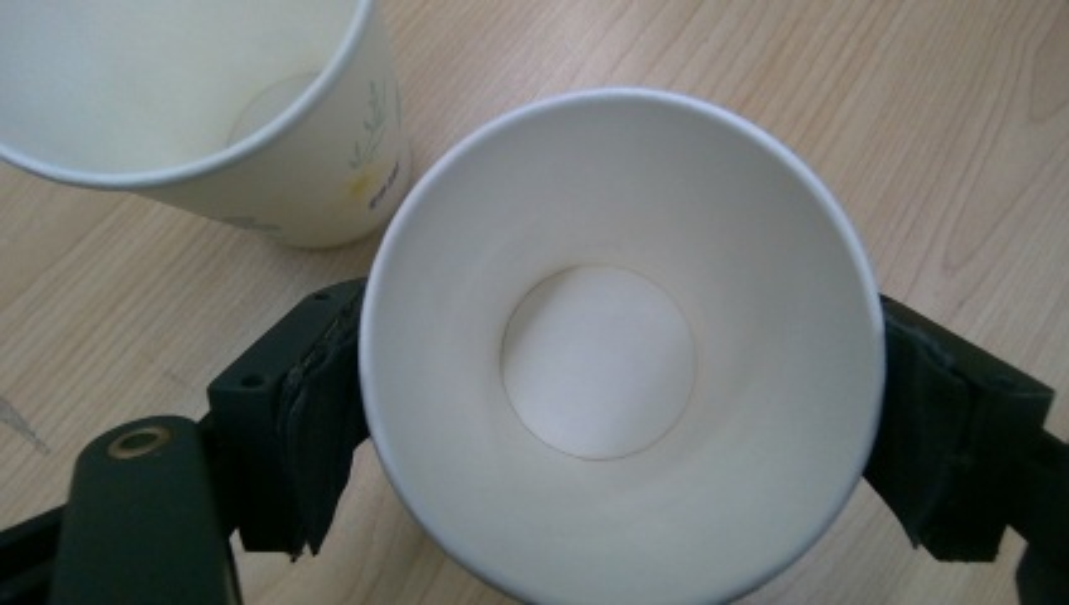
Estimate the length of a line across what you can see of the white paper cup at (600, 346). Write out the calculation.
Physical size ≈ 7.2 cm
Edges: (361, 346), (881, 346)
Size in pixels = 881 − 361 = 520 px
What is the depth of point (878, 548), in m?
0.151
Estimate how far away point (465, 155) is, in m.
0.082
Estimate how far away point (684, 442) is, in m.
0.110
